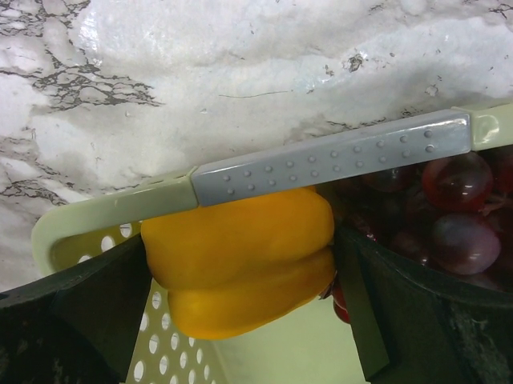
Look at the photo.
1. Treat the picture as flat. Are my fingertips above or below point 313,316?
above
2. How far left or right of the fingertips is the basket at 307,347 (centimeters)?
right 4.0
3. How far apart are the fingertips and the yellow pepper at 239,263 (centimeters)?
3.2
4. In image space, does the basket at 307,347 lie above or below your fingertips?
below
